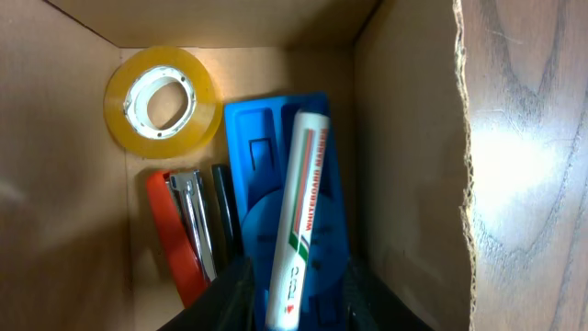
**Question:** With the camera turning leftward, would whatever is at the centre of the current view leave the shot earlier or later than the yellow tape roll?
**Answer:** earlier

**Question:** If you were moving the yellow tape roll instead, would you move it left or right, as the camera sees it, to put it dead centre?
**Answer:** right

